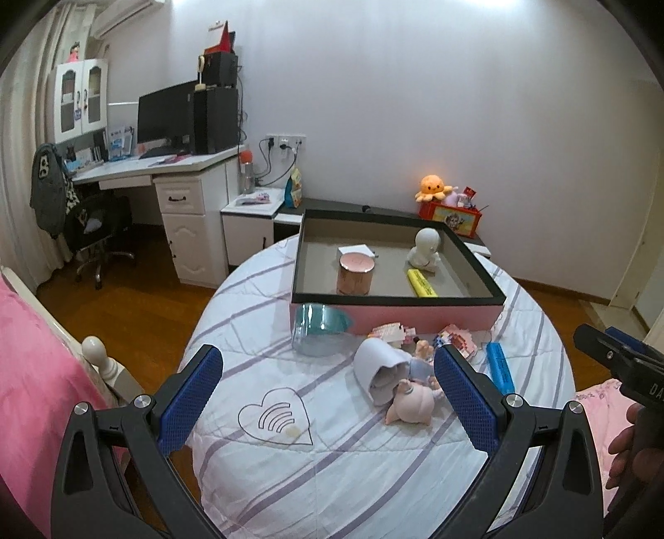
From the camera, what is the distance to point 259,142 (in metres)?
1.375

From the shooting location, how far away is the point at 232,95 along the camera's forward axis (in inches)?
43.10

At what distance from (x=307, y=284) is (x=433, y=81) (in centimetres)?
142.1

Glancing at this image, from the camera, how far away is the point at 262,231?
4.265 feet

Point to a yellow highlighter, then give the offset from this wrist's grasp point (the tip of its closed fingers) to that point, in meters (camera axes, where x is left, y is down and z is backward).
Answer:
(421, 283), offset (-0.141, -0.019, -0.229)

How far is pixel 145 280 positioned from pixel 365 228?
155.4 centimetres

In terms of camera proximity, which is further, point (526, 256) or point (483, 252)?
point (526, 256)

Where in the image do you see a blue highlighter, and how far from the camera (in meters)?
[500, 367], 0.241 meters

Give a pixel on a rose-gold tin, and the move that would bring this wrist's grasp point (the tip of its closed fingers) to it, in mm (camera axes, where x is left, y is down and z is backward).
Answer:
(356,274), offset (-37, -33, -180)

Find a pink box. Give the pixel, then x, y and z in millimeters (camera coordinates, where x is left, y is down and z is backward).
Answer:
[394,317], at (-79, 51, -282)

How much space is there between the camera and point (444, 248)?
0.463 m

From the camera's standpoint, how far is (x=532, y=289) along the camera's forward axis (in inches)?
64.37

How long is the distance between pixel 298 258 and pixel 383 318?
13.2 cm

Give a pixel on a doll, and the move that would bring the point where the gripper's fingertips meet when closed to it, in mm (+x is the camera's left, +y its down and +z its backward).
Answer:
[409,394], offset (-73, 72, -67)

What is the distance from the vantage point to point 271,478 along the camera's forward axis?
153 mm

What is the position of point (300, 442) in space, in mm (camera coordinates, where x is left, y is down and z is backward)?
(22, 145, -183)

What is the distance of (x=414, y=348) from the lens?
278 mm

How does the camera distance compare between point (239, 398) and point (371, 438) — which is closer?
point (371, 438)

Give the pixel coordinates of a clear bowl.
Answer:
(318, 330)

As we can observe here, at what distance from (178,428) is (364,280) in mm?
277

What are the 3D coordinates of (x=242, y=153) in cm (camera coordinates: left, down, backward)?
(48.4, -69.3, -131.2)

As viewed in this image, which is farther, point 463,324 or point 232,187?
point 232,187

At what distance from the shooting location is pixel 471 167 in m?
1.278
